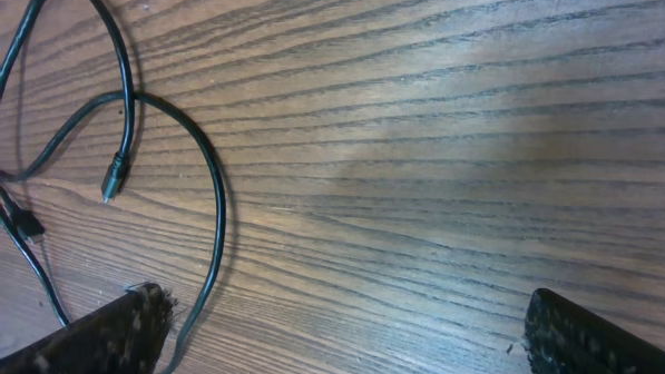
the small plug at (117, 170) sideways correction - 15 centimeters left
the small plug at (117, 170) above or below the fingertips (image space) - above
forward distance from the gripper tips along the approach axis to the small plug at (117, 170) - 13 centimeters
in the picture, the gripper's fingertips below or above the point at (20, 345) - above
